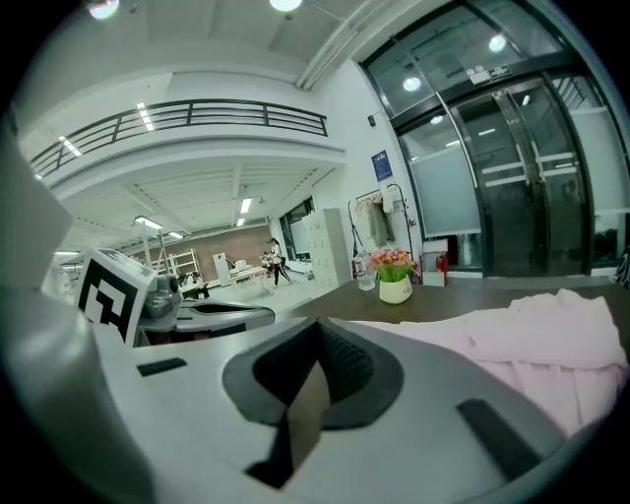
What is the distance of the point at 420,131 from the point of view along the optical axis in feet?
5.595

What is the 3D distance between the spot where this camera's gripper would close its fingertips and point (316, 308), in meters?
0.523

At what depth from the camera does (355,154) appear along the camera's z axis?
2458 mm

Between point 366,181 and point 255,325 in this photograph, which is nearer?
point 255,325

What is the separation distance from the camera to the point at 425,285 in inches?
19.97

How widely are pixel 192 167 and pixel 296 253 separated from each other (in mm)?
4910

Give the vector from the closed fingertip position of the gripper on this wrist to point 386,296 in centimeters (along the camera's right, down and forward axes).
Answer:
(25.5, 12.9, 38.1)

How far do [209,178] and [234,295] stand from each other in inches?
142.72

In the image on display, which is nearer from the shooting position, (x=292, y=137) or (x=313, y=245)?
(x=292, y=137)

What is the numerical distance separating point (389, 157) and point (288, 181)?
258.5 centimetres

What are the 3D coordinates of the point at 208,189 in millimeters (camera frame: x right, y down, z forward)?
(-2394, -1246, 2721)

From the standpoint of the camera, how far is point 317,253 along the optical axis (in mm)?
3492

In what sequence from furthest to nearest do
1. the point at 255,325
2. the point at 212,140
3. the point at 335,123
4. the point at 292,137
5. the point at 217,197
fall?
the point at 217,197 → the point at 335,123 → the point at 292,137 → the point at 212,140 → the point at 255,325

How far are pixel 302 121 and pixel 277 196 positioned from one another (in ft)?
8.432

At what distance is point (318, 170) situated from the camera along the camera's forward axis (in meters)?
3.288

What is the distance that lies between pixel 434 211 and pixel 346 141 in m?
2.038

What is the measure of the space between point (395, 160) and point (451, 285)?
1.983 m

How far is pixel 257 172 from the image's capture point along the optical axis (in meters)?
2.806

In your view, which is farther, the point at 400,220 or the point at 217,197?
the point at 217,197

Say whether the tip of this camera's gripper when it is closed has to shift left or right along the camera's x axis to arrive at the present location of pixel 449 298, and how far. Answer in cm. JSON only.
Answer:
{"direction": "right", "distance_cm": 43.6}

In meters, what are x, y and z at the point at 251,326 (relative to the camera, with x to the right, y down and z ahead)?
(-0.067, 0.082, 0.134)

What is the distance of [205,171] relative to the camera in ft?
6.824

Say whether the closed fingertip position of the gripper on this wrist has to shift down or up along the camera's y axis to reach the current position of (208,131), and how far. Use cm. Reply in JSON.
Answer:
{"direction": "up", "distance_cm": 152.5}

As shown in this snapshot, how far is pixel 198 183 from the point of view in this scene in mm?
2346

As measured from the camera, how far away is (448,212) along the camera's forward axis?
1749 mm

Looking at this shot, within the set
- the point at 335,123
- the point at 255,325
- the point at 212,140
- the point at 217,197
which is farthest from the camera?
the point at 217,197

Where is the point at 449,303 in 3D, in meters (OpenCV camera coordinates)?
(0.408, 0.178, 0.351)
